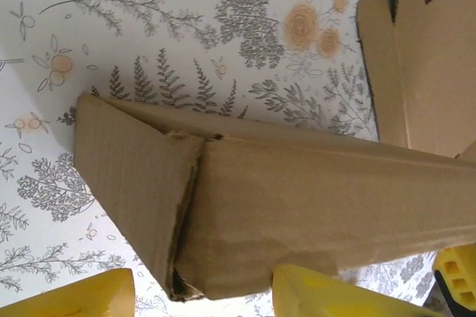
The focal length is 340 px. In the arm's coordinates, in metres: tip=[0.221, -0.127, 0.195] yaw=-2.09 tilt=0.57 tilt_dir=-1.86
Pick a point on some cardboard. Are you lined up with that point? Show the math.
Cardboard: pixel (219, 200)
Spot straight below the gripper: (169, 246)
Gap right in the image: about 0.014 m
Gap up in the image: about 0.016 m
Image right, in the arm's axes = (cos(yaw), sin(yaw)) = (cos(-2.09), sin(-2.09)) = (-0.496, -0.868)
Image up, in the arm's axes = (-sin(yaw), cos(yaw)) = (0.868, -0.496)
Move = gap right * image right + gap up * image up = 0.014 * (-0.496, -0.868) + 0.016 * (0.868, -0.496) = (0.007, -0.020) m
Goal = tip + move = (0.221, -0.127) + (0.007, -0.020) = (0.228, -0.147) m
Distance to move = sqrt(0.007^2 + (-0.020)^2) = 0.021 m
Lined up (within 0.02 m)? 0.021 >= 0.02, so no
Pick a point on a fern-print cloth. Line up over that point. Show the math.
Fern-print cloth: pixel (242, 32)
Spot straight below the gripper: (169, 246)
Gap right in the image: about 0.149 m
Gap up in the image: about 0.070 m
Image right, in the arm's axes = (cos(yaw), sin(yaw)) = (cos(-2.09), sin(-2.09)) = (-0.496, -0.868)
Image up, in the arm's axes = (-sin(yaw), cos(yaw)) = (0.868, -0.496)
Move = gap right * image right + gap up * image up = 0.149 * (-0.496, -0.868) + 0.070 * (0.868, -0.496) = (-0.013, -0.164) m
Goal = tip + move = (0.221, -0.127) + (-0.013, -0.164) = (0.208, -0.291) m
Distance to move = sqrt((-0.013)^2 + (-0.164)^2) = 0.165 m
Lined up to begin with (within 0.02 m)? 0.165 >= 0.02, so no
